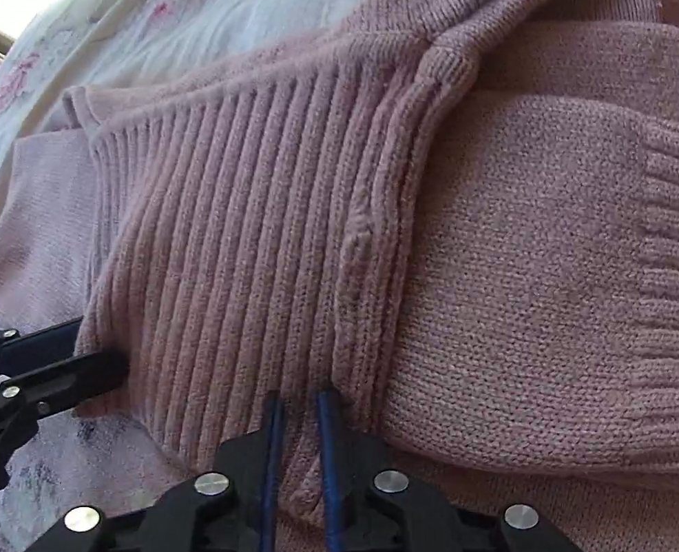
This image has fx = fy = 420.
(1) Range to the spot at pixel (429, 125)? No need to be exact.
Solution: 10 cm
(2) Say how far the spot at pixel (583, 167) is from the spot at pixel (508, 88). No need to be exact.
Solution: 3 cm
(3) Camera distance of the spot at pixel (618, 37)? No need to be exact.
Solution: 9 cm
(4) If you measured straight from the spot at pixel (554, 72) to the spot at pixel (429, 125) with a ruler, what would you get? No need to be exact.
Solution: 4 cm
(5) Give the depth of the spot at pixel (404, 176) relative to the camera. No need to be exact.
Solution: 10 cm
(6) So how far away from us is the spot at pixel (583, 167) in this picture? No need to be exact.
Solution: 10 cm
